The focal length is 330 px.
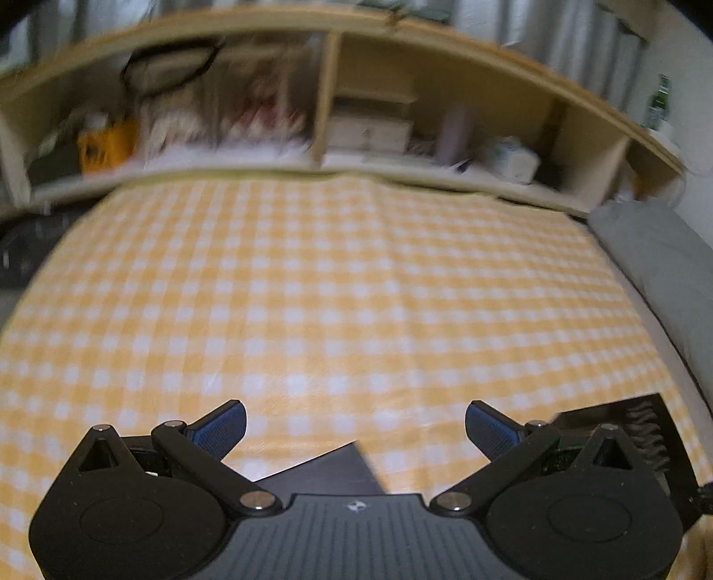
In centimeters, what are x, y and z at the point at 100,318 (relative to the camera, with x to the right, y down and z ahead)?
(-27.5, -0.8, 28.3)

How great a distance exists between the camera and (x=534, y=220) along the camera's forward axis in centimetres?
58.0

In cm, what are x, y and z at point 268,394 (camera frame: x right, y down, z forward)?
(-7.6, 6.0, 28.2)

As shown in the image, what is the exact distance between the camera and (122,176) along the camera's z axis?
460 mm

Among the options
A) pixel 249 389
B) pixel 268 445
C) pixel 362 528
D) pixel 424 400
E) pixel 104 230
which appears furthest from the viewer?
pixel 104 230

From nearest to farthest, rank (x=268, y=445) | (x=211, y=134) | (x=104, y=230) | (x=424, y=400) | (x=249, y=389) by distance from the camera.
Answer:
(x=268, y=445), (x=249, y=389), (x=424, y=400), (x=104, y=230), (x=211, y=134)

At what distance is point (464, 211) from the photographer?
1.776ft

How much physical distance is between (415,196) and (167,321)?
17.21 inches

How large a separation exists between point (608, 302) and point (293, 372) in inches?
21.28

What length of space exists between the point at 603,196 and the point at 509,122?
0.315 m

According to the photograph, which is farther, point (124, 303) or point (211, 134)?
point (211, 134)

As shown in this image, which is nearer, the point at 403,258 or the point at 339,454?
the point at 339,454

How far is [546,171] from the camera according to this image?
73.0cm

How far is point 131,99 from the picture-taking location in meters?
0.393

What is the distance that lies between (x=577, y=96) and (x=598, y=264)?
0.352 metres

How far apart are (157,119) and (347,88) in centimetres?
36.2

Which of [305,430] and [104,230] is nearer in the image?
[305,430]

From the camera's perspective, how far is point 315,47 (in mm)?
409

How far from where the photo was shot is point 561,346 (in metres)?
0.381

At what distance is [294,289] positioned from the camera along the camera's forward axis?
1.193ft

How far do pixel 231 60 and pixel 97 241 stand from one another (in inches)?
15.41

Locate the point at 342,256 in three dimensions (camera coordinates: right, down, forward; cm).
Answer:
(-1.6, -8.6, 41.3)

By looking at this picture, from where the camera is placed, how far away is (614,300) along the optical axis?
1.563 ft
